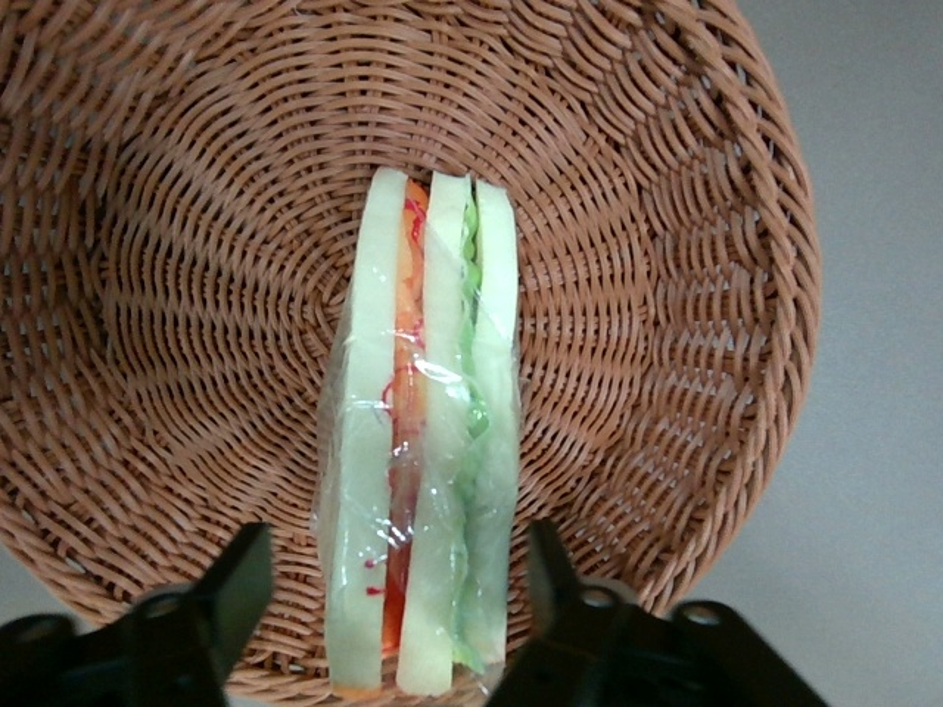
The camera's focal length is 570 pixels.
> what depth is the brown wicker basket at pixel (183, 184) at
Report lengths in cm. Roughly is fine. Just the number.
21
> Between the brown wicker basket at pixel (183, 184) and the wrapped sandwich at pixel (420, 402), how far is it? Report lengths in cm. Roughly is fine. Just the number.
14
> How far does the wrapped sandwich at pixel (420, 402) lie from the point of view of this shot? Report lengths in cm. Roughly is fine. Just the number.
15
